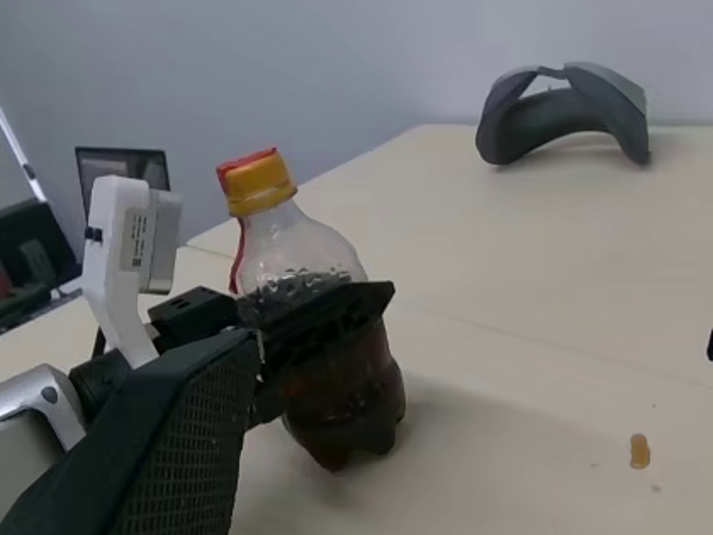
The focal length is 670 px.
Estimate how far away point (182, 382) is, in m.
0.07
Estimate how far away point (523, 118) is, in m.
0.67
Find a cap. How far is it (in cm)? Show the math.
Location: (255, 180)
Edges: (225, 193), (287, 171)
Apparent size = √((287 - 225)² + (193 - 171)²) = 66 px
Physical size ≈ 2.7 cm
Distance = focal length · physical size / apparent size = 670 · 2.7 / 66 = 27.4 cm
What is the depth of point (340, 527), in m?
0.30
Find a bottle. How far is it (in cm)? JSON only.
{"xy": [347, 396], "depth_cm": 31.2}
